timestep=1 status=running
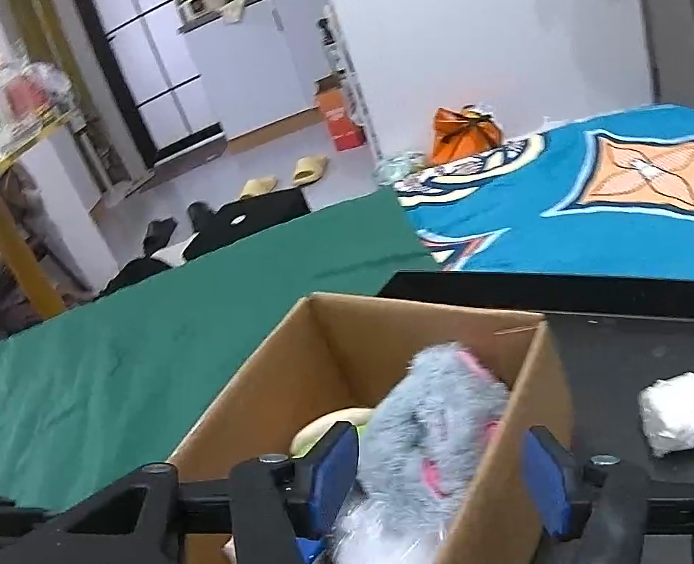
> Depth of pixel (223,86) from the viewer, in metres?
2.66 m
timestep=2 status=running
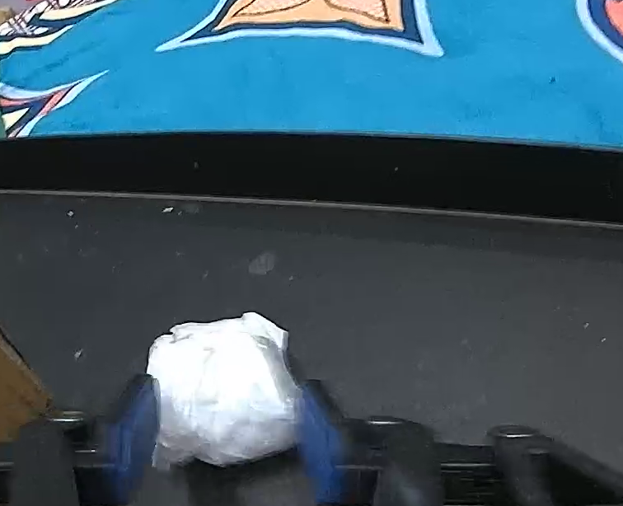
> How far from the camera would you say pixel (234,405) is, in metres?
0.13 m
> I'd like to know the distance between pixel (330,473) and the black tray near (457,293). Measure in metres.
0.12 m
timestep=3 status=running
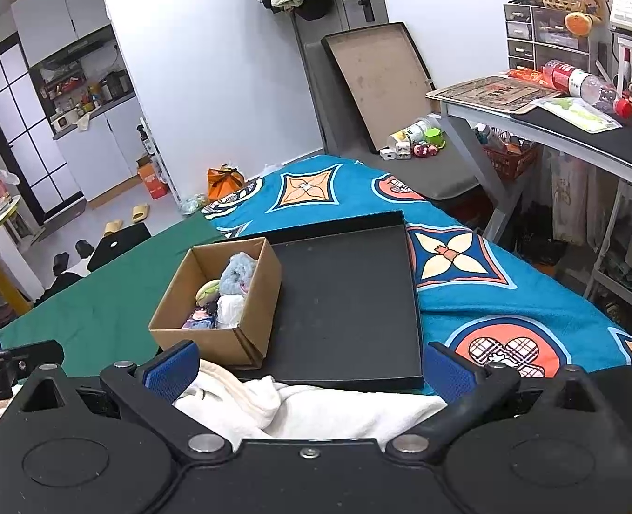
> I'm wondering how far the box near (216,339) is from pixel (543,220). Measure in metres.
0.92 m
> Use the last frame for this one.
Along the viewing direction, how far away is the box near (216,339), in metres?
0.44 m
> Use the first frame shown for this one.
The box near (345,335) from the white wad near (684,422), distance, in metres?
0.20 m
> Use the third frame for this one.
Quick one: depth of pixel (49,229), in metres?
2.64 m
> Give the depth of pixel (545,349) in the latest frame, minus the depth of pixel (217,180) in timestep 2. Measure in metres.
0.14 m
